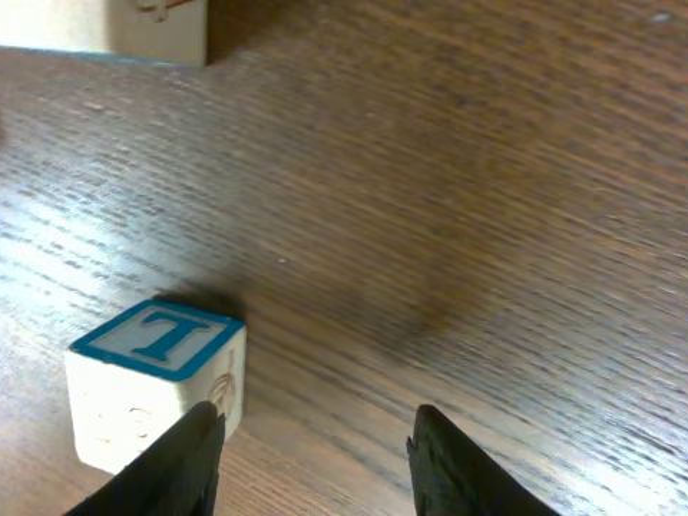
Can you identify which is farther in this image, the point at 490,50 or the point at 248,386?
the point at 248,386

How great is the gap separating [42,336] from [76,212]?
0.046 m

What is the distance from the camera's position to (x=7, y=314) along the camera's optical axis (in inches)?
5.48

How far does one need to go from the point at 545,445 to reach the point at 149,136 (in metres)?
0.115

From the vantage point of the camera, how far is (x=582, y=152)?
0.087 m

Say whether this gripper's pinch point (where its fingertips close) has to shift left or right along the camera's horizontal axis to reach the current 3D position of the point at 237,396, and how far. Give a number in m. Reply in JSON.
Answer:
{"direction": "left", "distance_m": 0.022}

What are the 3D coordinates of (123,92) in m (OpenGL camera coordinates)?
(-0.052, 0.039, -0.106)

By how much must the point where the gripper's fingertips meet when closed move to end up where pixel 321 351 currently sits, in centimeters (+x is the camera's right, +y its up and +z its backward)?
(0.1, 1.2, -1.9)

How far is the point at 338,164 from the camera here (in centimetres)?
9.9

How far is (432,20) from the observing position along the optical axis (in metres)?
0.087

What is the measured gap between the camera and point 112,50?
72 millimetres

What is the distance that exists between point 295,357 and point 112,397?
0.043 meters

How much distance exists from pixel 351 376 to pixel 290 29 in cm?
7.9

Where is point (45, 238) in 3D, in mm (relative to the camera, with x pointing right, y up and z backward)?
(-85, 5, -126)

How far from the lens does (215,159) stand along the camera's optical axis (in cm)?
10.6

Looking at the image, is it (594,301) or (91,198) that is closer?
(594,301)

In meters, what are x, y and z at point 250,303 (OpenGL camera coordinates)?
(-0.024, -0.011, -0.115)

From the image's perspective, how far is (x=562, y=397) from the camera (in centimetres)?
10.2

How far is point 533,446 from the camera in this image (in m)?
0.107

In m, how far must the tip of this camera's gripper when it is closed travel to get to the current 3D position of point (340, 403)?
0.023

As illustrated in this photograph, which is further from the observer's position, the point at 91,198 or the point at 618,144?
the point at 91,198

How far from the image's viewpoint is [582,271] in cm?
9.3

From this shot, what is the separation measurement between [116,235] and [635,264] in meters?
0.119

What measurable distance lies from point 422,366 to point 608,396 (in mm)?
38

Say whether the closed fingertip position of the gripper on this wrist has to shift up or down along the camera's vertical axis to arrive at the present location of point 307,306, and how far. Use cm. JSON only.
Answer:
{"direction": "up", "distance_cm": 2.3}
